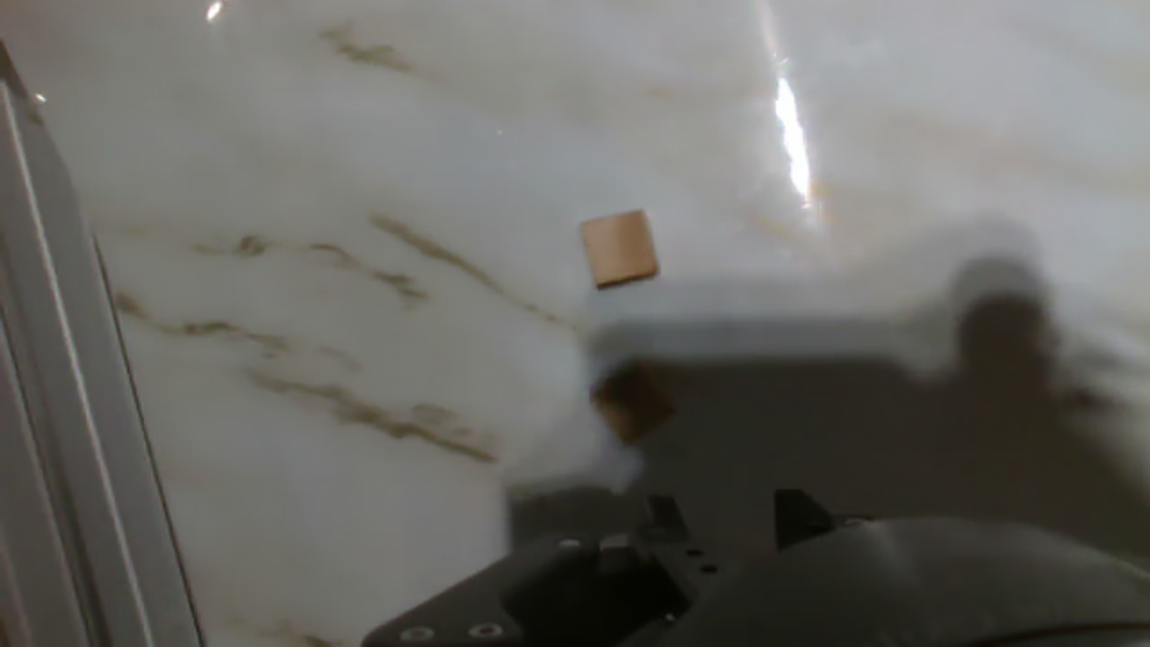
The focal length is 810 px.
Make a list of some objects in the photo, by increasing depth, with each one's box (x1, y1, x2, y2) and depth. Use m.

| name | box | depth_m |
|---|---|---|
| wooden block | [580, 210, 659, 289] | 0.242 |
| wooden block | [591, 361, 674, 444] | 0.249 |
| grey metal rail | [0, 45, 199, 647] | 0.304 |

